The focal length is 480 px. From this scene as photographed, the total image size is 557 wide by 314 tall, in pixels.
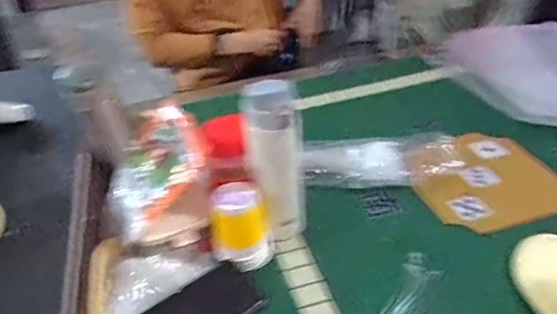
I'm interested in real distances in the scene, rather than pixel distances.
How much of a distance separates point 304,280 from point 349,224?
0.15 m

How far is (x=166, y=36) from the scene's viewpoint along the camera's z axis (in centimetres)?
117.9

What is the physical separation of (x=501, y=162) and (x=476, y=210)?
15.1 centimetres

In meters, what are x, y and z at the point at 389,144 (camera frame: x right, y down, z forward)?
(0.181, -0.021, 0.786)

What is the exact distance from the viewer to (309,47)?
1.45m

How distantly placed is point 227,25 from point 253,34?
2.64 inches

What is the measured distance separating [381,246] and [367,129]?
740 mm

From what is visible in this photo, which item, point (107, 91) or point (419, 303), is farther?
point (107, 91)

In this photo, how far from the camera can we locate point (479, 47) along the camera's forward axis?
4.063ft

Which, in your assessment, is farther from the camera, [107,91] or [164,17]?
[164,17]

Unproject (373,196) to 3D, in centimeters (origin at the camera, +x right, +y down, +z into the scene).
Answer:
(14.8, 6.1, 74.4)

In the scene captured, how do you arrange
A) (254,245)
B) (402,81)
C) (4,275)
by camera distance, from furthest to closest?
(402,81) > (254,245) > (4,275)

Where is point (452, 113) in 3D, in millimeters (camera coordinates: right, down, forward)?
(379, -94, 1043)

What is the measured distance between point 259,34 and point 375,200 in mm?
614

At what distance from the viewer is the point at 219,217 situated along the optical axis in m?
0.60

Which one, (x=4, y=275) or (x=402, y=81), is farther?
(x=402, y=81)

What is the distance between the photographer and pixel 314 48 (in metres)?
1.44

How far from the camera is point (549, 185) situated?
0.78 meters

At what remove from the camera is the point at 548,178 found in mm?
773

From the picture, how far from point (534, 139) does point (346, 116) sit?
0.65m

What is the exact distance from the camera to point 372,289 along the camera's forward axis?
0.69m

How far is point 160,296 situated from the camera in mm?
569

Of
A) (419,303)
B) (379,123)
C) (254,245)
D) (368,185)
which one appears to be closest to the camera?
(419,303)
